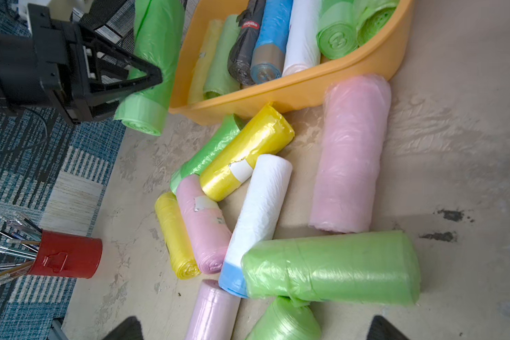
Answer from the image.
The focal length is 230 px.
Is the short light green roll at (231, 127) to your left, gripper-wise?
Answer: yes
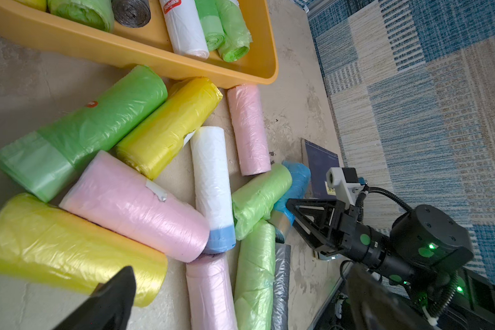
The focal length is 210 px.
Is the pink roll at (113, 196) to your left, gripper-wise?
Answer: yes
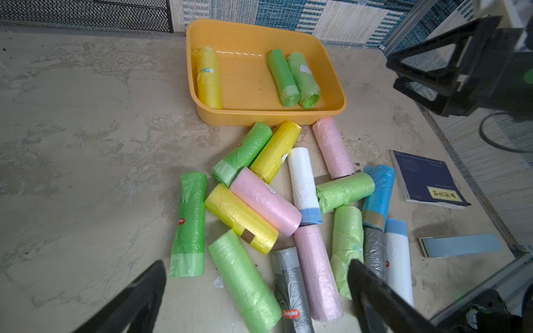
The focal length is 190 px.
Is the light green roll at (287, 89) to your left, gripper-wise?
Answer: no
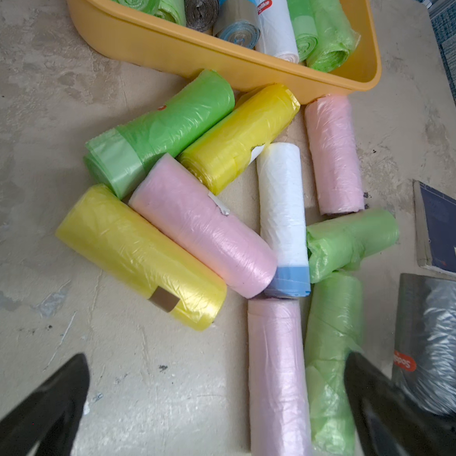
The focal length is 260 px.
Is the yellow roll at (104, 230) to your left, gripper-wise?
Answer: yes
